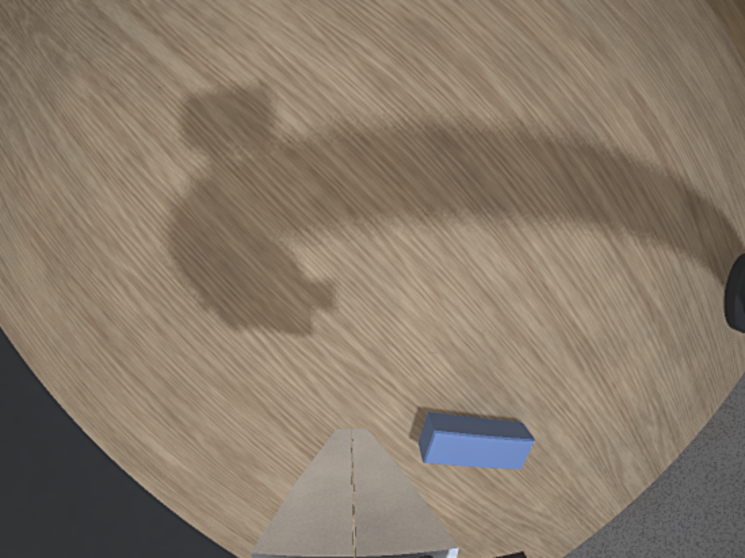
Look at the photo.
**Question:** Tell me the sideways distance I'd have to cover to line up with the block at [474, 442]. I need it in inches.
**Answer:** Right: 3.7 in.

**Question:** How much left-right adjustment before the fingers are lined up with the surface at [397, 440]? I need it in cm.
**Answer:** Right: 3.9 cm.

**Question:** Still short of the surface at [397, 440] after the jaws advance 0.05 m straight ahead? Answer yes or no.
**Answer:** Yes.

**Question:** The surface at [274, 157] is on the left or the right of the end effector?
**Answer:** Left.

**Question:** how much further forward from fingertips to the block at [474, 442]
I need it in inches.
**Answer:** 3.2 in.

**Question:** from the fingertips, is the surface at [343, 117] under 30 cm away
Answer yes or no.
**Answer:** Yes.

